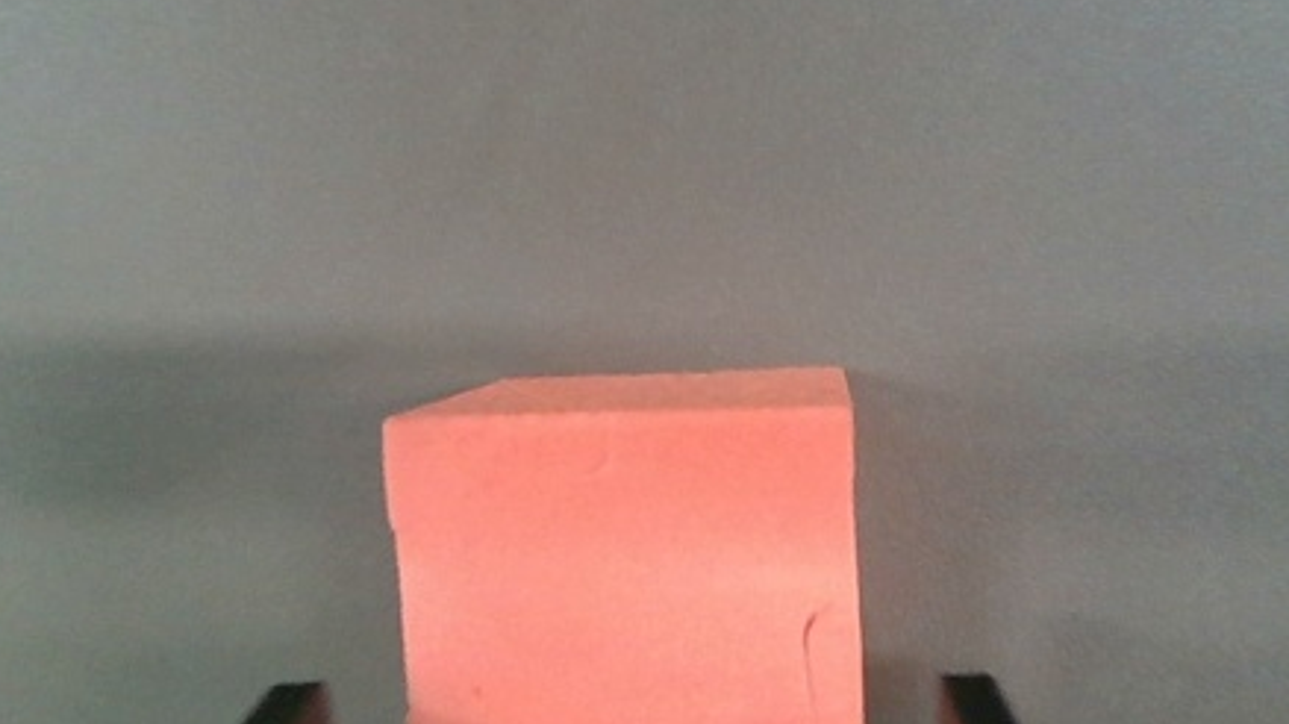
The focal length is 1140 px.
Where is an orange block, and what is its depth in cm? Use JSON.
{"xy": [625, 640], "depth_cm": 14.0}
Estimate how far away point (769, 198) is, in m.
0.191
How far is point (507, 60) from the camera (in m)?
0.192
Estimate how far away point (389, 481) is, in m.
0.143
